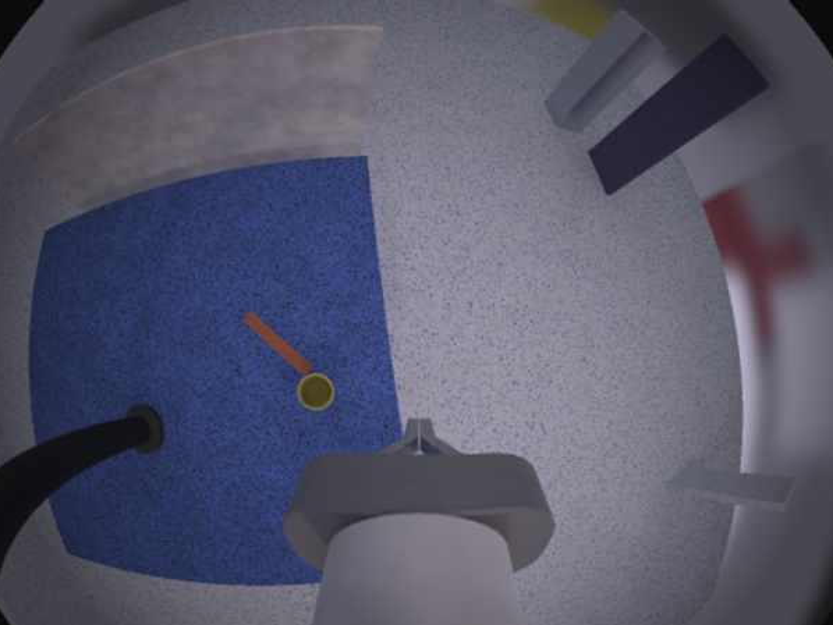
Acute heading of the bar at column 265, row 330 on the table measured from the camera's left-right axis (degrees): 38
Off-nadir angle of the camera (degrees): 18
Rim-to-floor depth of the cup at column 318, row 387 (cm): 4.5
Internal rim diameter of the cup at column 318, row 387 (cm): 4.7
